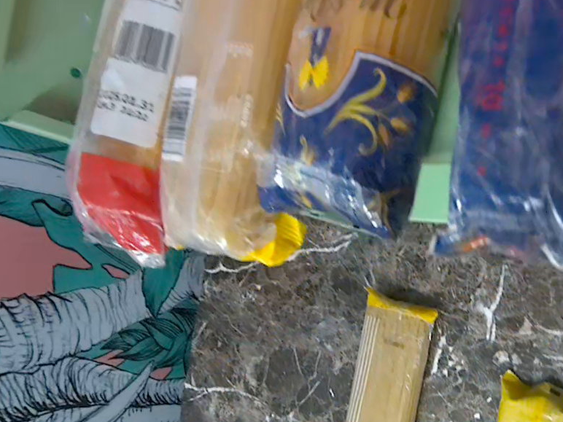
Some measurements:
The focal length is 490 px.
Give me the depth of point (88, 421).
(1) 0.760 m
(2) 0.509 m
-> (1) 0.760 m
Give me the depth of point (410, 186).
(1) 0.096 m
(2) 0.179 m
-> (2) 0.179 m
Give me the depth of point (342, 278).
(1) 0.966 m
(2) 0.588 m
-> (2) 0.588 m
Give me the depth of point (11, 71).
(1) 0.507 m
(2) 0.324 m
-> (2) 0.324 m
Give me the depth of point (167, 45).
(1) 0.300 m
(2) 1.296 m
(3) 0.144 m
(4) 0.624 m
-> (1) 0.300 m
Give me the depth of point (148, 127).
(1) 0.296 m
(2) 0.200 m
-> (1) 0.296 m
